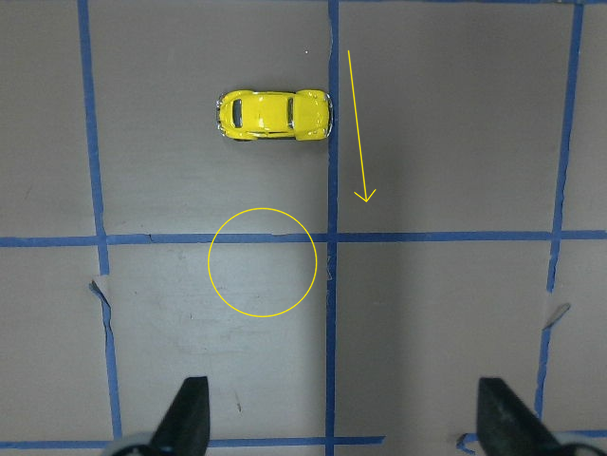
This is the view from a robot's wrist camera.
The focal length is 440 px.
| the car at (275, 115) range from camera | 41.4 centimeters |
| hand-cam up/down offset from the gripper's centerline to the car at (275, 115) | 13.7 centimeters up |
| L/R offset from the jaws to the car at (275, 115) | 4.1 centimeters left |
